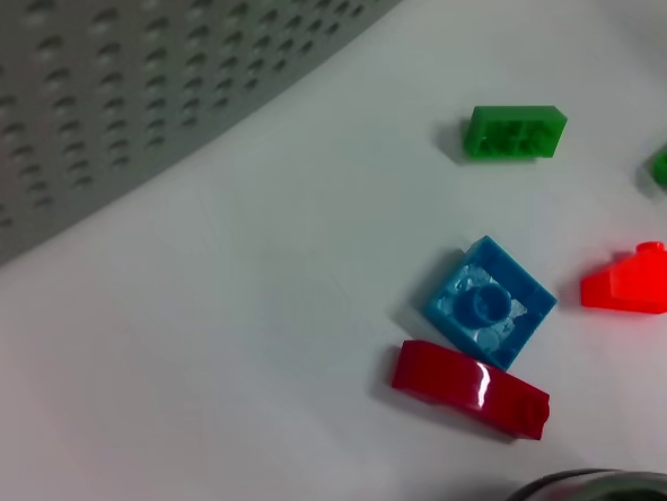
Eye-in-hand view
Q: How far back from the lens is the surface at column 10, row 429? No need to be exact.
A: 7 in
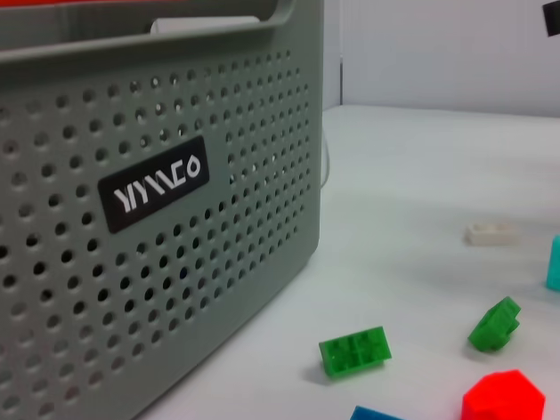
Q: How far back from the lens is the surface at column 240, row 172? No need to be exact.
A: 10 in
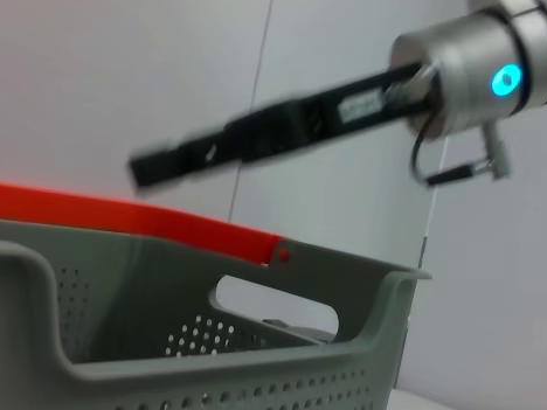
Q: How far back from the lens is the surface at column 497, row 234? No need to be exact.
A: 36 in
